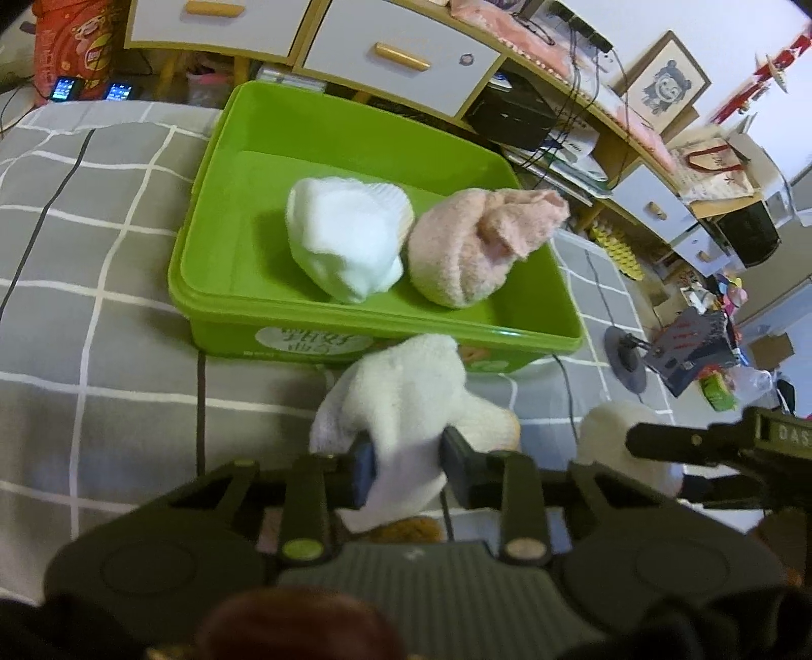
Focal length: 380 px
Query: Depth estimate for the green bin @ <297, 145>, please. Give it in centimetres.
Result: 27.3cm.
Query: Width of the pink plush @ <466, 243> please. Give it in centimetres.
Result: 6.6cm.
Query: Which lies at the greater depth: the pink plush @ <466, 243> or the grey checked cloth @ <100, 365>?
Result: The pink plush.
